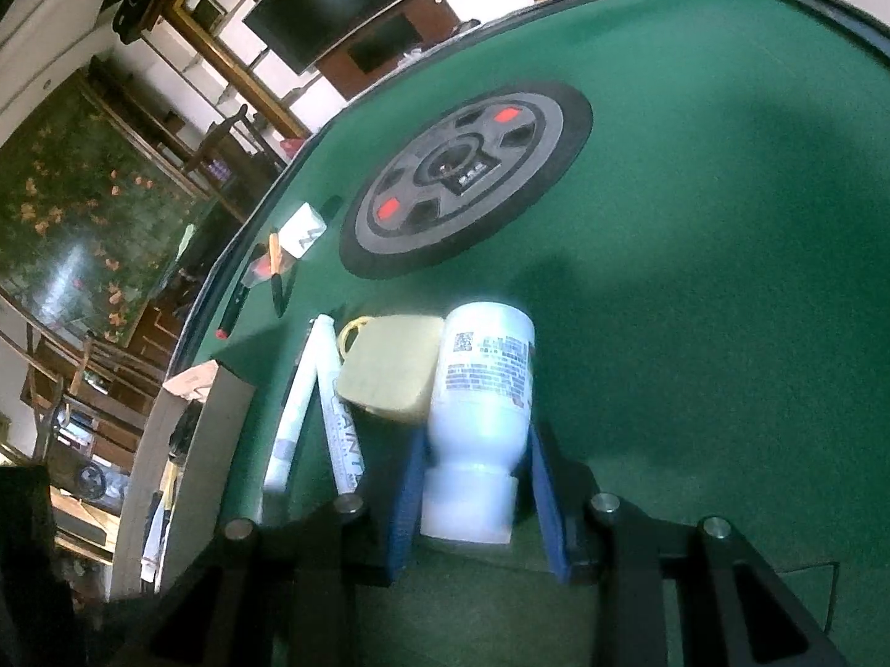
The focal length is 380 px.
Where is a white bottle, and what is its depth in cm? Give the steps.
Pixel: (483, 401)
Edge pixels: (429, 416), (529, 428)
Size in pixels = √((529 − 429)² + (428 − 416)²) = 101 px
Physical size ≈ 3.2 cm
Distance = focal length × physical size / size in pixels = 380 × 3.2 / 101 = 12.0 cm
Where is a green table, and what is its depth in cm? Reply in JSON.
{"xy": [727, 315], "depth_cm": 11.6}
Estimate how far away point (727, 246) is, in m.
0.13
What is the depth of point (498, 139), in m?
0.26
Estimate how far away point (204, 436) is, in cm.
20.9
